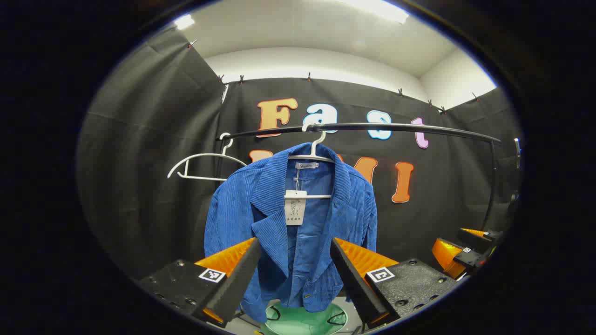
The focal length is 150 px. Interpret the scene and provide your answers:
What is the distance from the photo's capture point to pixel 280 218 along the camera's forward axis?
274mm

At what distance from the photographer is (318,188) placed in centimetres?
35.0

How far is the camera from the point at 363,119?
835mm

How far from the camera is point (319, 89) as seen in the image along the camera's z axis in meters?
0.914

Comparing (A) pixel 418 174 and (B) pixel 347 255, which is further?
(A) pixel 418 174

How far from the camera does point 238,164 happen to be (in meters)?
0.979

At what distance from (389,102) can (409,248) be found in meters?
1.234

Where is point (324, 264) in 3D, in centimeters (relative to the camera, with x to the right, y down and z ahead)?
(6.2, 25.4, 28.3)

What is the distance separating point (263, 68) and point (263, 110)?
583 millimetres

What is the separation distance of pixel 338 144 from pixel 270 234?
713 mm

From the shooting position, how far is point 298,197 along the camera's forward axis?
0.335m

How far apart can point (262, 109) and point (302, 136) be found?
372 mm

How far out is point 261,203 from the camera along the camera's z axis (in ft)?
0.874

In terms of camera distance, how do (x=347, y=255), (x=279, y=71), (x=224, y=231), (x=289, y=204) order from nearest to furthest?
(x=347, y=255) < (x=224, y=231) < (x=289, y=204) < (x=279, y=71)

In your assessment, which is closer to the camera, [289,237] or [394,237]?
[289,237]

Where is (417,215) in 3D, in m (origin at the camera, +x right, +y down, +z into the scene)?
(0.828, 0.359, 0.739)

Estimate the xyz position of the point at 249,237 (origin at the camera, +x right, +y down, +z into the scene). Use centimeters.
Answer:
(-9.4, 15.1, 25.0)

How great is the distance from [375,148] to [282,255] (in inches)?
32.23

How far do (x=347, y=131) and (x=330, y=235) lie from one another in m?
0.725

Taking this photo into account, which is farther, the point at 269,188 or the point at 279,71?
the point at 279,71

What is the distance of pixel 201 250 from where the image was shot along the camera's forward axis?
70.1cm

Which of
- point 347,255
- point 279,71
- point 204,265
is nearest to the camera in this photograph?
point 204,265

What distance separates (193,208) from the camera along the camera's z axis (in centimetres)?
73.1
